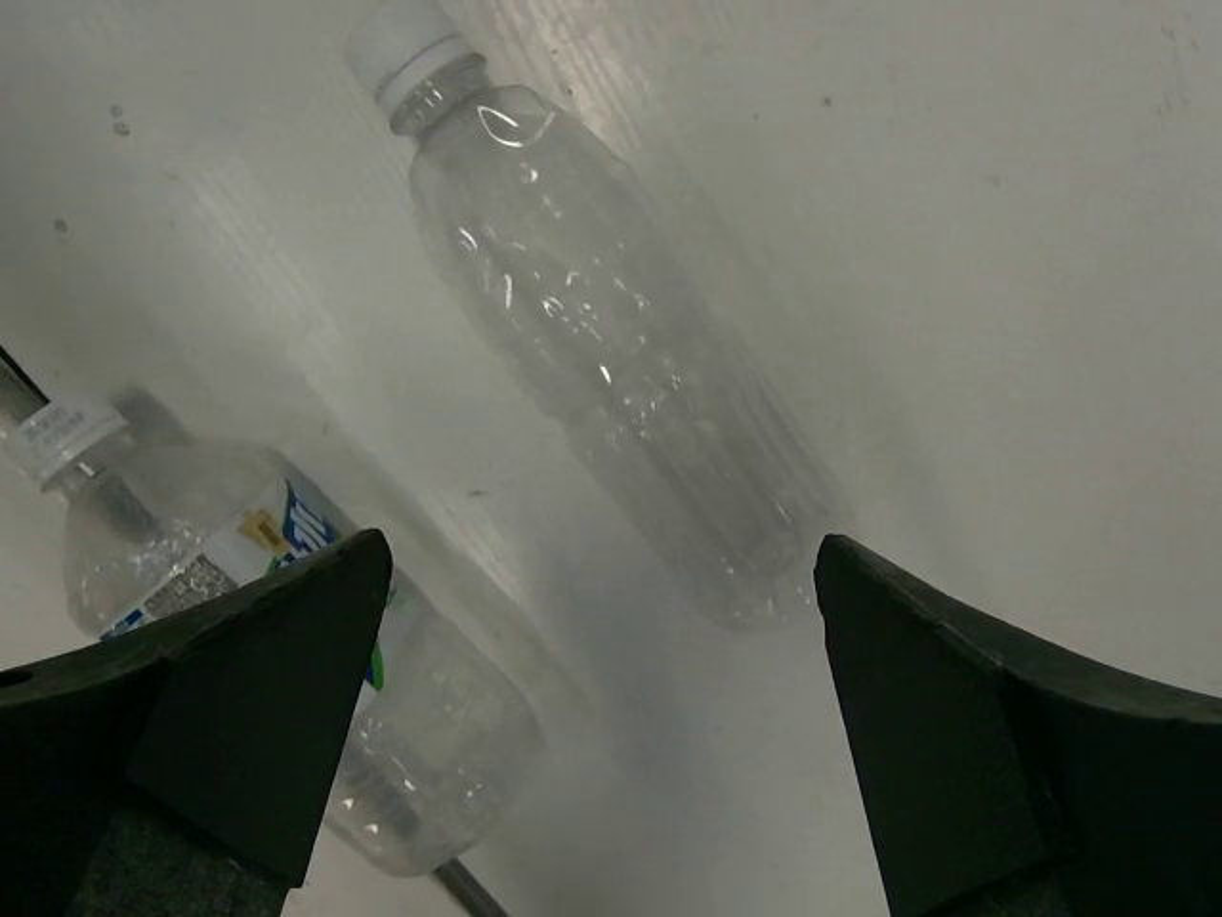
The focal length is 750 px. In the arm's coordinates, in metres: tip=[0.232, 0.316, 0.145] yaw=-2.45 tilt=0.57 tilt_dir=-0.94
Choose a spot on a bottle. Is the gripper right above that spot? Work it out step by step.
Bottle: pixel (545, 239)
Where the gripper would land: (601, 402)
Offset right in the picture ≈ -0.018 m
Offset up in the picture ≈ 0.057 m
Picture right, in the arm's axes = (cos(yaw), sin(yaw)) = (cos(-2.45), sin(-2.45)) = (-0.770, -0.638)
Picture up, in the arm's axes = (-sin(yaw), cos(yaw)) = (0.638, -0.770)
Move = offset right · picture right + offset up · picture up = -0.018 · (-0.770, -0.638) + 0.057 · (0.638, -0.770) = (0.050, -0.032) m
New position = tip + move = (0.232, 0.316) + (0.050, -0.032) = (0.282, 0.284) m
Distance to move = √(0.050² + (-0.032)²) = 0.059 m
Lined up (within 0.02 m)? 0.059 ≥ 0.02, so no
